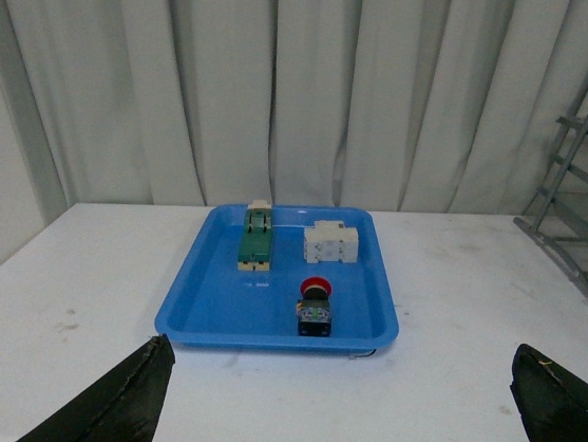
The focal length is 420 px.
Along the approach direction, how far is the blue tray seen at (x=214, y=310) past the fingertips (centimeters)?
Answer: 33.5 centimetres
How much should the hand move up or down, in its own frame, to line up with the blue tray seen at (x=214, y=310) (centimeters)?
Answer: 25.2 centimetres down
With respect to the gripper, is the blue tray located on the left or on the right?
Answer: left
